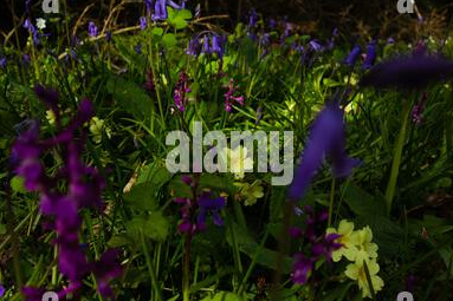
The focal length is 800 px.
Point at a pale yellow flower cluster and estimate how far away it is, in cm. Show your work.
Location: (358, 255)
Edges: (342, 220), (375, 292)
Span in pixels = √((375 − 342)² + (292 − 220)²) = 79 px
True span ≈ 5.2 cm
Distance from the camera = focal length × true span / span in pixels = 800 × 5.2 / 79 = 52.7 cm
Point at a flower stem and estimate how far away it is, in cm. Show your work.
Location: (398, 156)
Edges: (387, 214), (407, 102)
Span in pixels = √((407 − 387)² + (214 − 102)²) = 114 px
True span ≈ 8.0 cm
Distance from the camera = focal length × true span / span in pixels = 800 × 8.0 / 114 = 56.1 cm
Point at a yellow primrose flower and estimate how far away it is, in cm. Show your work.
Location: (343, 240)
Edges: (340, 260), (343, 220)
Span in pixels = √((343 − 340)² + (260 − 220)²) = 40 px
True span ≈ 2.6 cm
Distance from the camera = focal length × true span / span in pixels = 800 × 2.6 / 40 = 52.0 cm
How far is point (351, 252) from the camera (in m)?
0.519
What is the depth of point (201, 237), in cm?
54.3
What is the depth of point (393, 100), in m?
0.809
